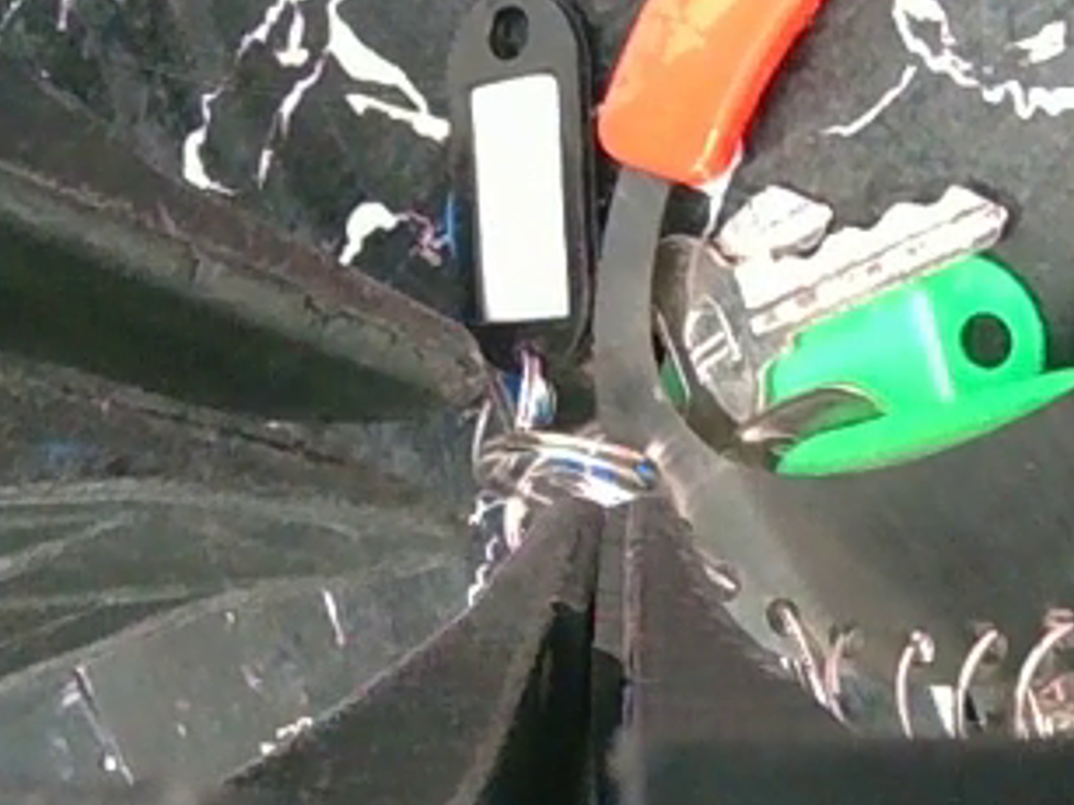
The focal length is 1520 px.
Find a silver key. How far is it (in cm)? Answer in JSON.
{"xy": [781, 271], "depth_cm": 17.4}
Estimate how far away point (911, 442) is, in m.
0.161
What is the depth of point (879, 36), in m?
0.165
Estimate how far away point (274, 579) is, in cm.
16.3
